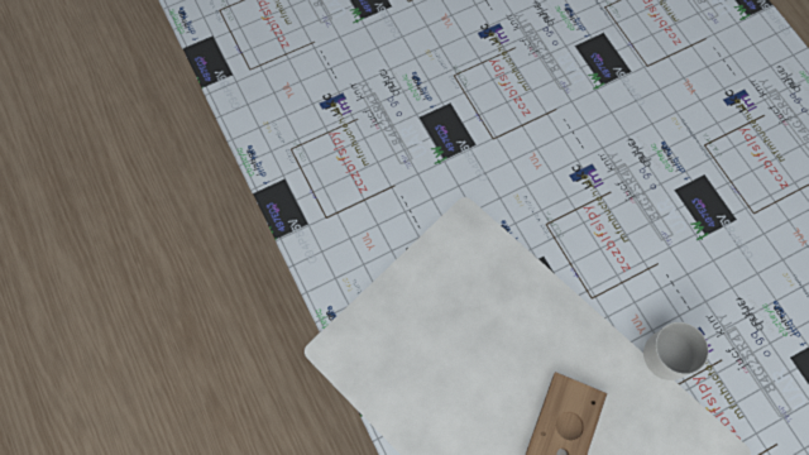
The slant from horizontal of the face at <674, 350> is 0°.
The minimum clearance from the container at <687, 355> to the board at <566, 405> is 6.2 centimeters.
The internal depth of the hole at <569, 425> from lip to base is 0.7 centimeters.
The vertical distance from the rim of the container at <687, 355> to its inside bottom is 4.4 centimeters.
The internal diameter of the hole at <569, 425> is 3.1 centimeters.
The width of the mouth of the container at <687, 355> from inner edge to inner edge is 5.7 centimeters.
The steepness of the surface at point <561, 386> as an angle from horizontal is 0°.
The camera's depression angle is 70°.
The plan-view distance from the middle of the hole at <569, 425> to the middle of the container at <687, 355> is 15.0 centimeters.
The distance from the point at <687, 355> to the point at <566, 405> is 15.9 centimeters.
